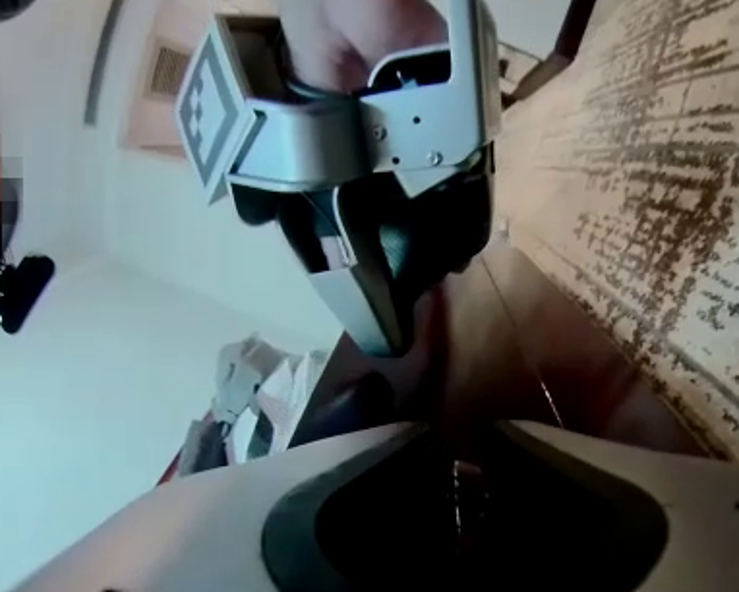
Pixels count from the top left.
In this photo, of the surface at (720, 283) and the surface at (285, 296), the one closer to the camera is the surface at (720, 283).
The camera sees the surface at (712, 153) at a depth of 20.5 centimeters.
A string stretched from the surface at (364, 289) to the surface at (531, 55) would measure 147.2 centimeters.
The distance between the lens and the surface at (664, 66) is 29.5 centimeters.
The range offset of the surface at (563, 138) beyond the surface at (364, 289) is 62.8 centimeters.
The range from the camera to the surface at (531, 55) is 91.7 centimeters.
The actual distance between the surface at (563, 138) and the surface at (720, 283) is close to 81.5 centimeters.
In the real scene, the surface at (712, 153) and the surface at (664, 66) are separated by 30.3 centimeters, point to point.
